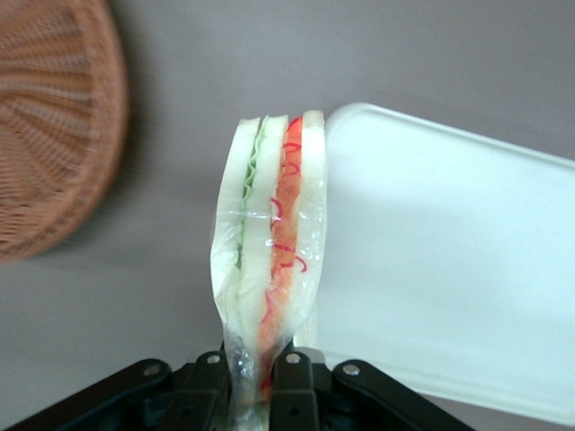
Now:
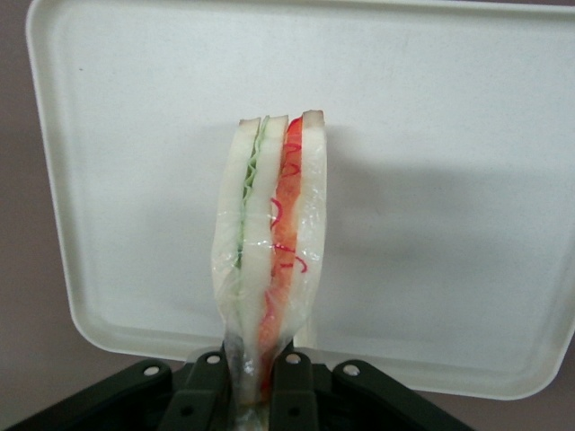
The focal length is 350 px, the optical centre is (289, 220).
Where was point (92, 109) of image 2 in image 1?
[342, 183]
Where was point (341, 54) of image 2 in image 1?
[528, 183]
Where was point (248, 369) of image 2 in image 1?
moved
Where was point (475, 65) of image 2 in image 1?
out of view
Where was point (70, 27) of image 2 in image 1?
[348, 127]
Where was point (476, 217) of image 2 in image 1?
out of view
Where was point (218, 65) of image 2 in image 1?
[445, 173]
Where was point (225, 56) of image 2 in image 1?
[452, 168]
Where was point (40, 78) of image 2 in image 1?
hidden
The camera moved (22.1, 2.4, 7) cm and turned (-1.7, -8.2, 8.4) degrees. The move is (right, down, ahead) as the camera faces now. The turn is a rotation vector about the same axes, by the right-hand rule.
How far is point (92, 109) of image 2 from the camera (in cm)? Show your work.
Match in image 1: (342, 183)
Lens distortion: small
Corrected for the turn = (342, 183) rotated by (1.7, 8.2, -8.4) degrees = (388, 160)
Shift in x = 388 - 92 = 296 px
Pixels from centre = 388 - 289 = 99 px
Depth = (focal length * move right - pixels from centre * move ahead) / shift = (350 * 22.1 - 99 * 7) / 296 = (7735 - 693) / 296 = 7042 / 296 = 23.8 cm
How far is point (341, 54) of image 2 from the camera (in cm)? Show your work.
Match in image 1: (528, 183)
Lens distortion: small
Corrected for the turn = (528, 183) rotated by (1.7, 8.2, -8.4) degrees = (601, 125)
Shift in x = 601 - 341 = 260 px
Pixels from centre = 601 - 289 = 312 px
Depth = (focal length * move right - pixels from centre * move ahead) / shift = (350 * 22.1 - 312 * 7) / 260 = (7735 - 2184) / 260 = 5551 / 260 = 21.4 cm
